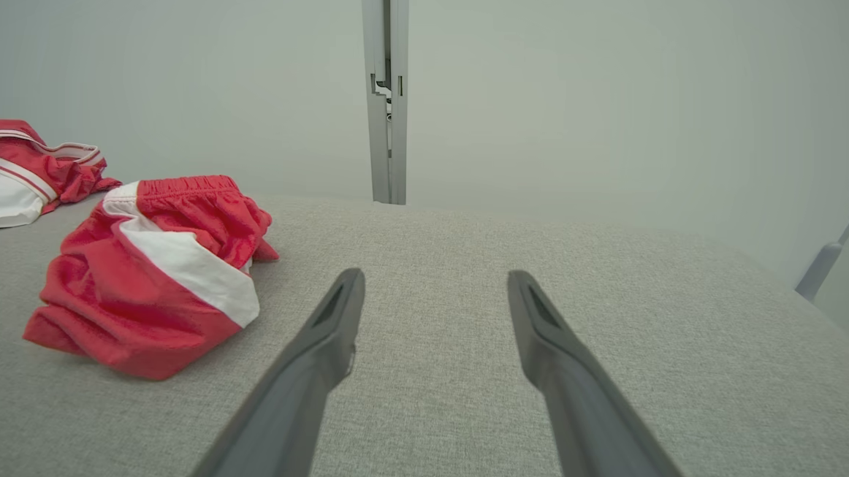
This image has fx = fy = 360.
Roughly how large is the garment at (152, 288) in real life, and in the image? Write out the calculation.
True span: about 13.8 cm
Endpoints: (123, 372), (192, 178)
Apparent span = sqrt((192 - 123)^2 + (372 - 178)^2) = 206 px
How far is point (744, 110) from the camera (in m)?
0.632
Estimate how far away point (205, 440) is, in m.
0.199
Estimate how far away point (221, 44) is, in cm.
68.5
